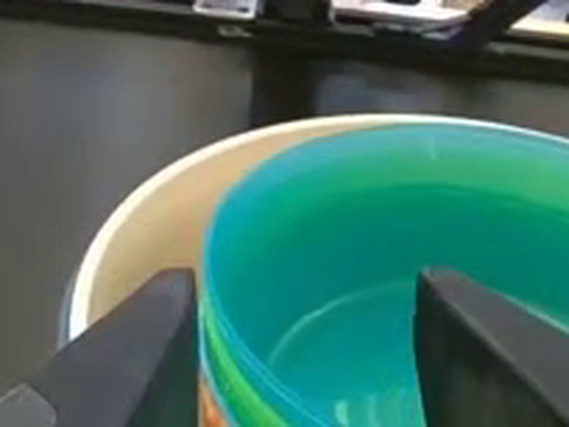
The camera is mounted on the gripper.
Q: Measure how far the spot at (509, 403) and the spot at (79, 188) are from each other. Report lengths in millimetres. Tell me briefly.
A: Estimated: 418 mm.
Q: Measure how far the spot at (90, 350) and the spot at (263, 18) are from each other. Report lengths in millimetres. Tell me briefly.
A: Estimated: 667 mm.
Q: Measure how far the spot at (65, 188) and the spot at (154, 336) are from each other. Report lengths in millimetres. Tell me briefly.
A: Estimated: 404 mm.
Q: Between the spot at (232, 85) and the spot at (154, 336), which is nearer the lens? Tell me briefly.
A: The spot at (154, 336) is in front.
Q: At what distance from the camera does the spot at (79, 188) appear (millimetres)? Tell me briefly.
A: The depth is 477 mm.
